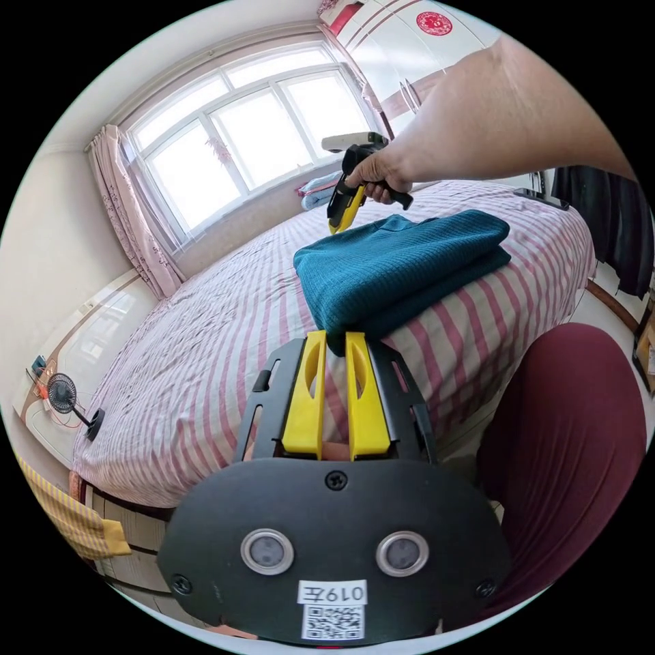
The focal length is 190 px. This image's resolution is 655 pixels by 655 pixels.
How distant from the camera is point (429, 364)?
259 millimetres

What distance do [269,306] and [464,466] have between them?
1148mm

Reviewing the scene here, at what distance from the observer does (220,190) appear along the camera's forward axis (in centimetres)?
235.0

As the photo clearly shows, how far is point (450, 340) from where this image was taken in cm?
25.8

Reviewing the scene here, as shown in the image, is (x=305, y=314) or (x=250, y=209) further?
(x=250, y=209)

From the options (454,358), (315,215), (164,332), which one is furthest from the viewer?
(315,215)

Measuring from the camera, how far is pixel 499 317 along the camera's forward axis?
25.4 cm

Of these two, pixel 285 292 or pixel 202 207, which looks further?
pixel 202 207

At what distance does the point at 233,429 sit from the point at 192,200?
377.9 cm

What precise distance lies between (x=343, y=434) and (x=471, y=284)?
12.41 inches

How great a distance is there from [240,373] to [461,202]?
928 mm

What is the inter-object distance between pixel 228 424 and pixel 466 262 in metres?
0.462

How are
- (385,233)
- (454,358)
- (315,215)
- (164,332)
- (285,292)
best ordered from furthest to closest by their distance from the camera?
(315,215) > (164,332) > (285,292) > (385,233) > (454,358)

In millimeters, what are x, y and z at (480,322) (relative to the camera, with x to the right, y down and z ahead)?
(245, -15, 257)

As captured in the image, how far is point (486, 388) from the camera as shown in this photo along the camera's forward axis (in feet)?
1.066

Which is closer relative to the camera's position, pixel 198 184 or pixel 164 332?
pixel 164 332

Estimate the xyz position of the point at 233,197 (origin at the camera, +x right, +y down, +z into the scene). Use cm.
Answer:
(-160.7, -220.5, 246.6)

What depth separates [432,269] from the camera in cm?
22.7

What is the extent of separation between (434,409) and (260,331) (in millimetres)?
390

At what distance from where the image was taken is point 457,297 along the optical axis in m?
0.265

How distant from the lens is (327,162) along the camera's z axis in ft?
7.594

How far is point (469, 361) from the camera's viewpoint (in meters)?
0.262

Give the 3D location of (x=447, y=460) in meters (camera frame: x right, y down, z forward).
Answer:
(0.606, 0.666, 0.746)
